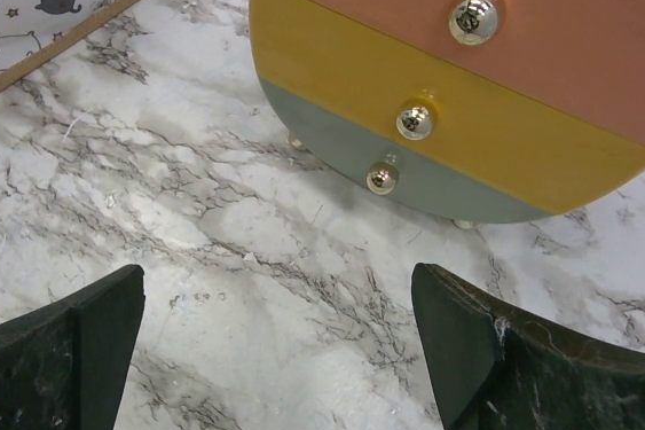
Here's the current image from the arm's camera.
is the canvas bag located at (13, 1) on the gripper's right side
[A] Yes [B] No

[B] No

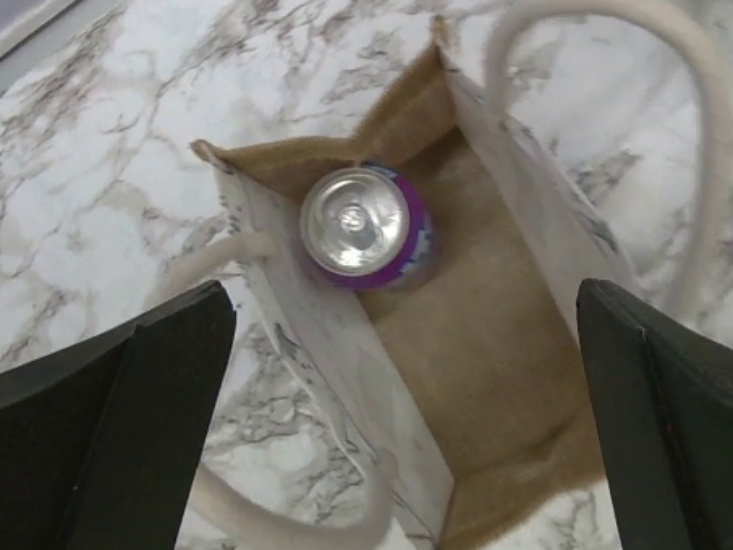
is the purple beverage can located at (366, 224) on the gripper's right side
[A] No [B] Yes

[A] No

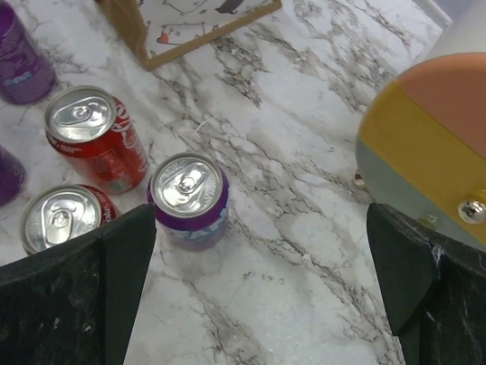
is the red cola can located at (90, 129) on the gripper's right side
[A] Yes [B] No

[B] No

